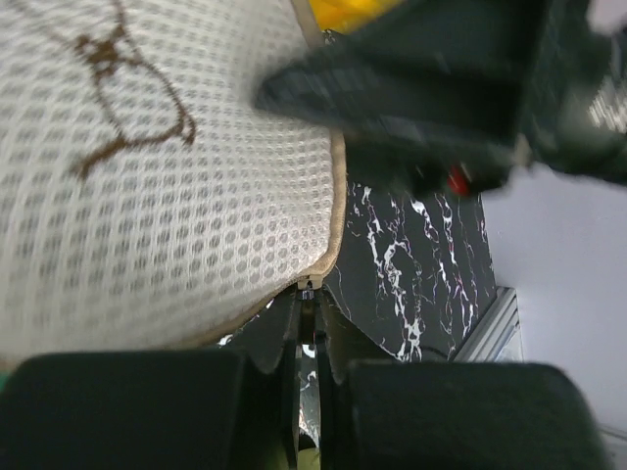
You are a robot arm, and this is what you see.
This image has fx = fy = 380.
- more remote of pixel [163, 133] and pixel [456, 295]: pixel [456, 295]
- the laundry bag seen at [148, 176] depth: 4 in
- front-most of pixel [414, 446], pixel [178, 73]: pixel [414, 446]
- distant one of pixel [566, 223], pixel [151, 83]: pixel [566, 223]
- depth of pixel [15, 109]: 3 in
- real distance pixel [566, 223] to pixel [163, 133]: 27 in
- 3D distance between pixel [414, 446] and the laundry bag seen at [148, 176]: 4 in
